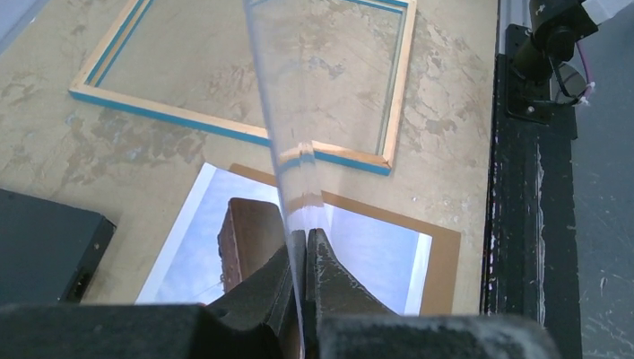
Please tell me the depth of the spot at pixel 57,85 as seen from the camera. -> 52.8 centimeters
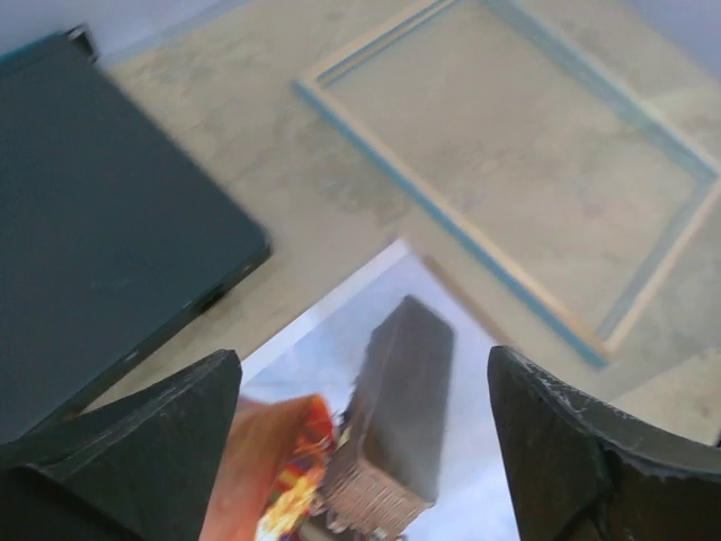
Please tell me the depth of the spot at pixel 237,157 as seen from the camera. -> 49.4 centimeters
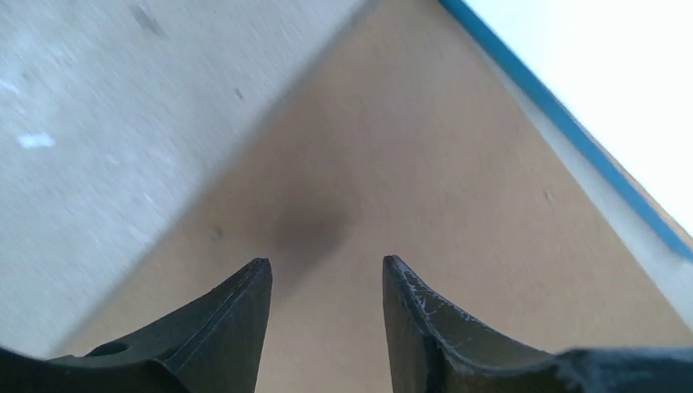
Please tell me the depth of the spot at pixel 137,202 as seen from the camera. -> 15.0 centimeters
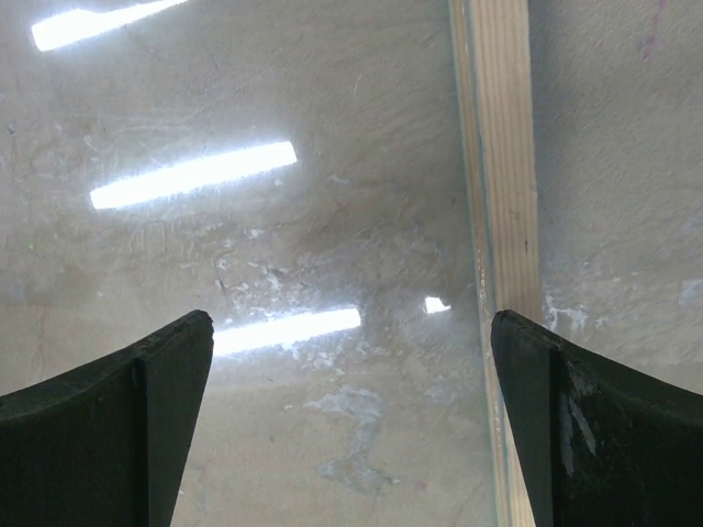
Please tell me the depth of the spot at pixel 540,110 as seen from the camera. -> 15.0 centimeters
